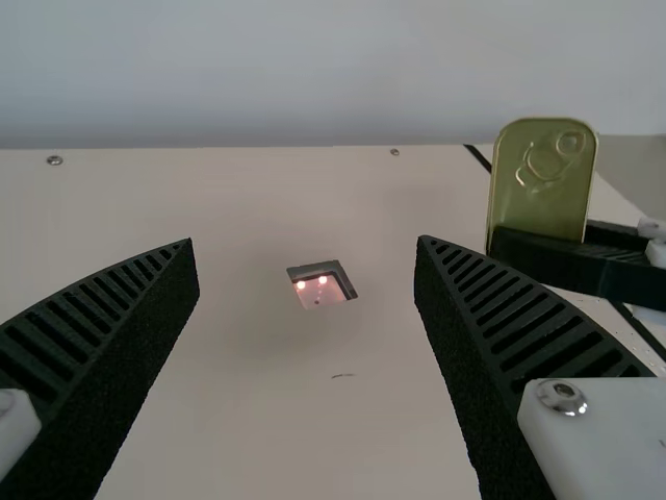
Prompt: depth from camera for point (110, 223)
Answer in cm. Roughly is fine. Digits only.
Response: 39

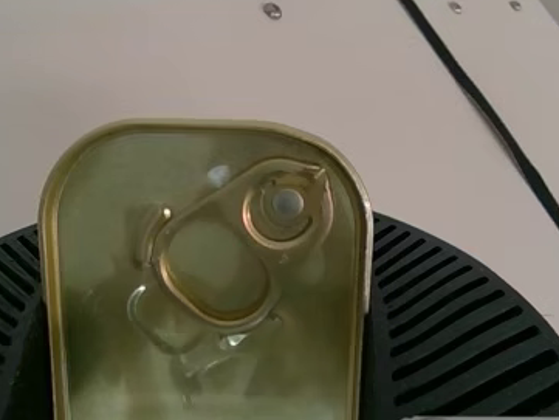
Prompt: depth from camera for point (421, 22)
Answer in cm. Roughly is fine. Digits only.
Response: 53

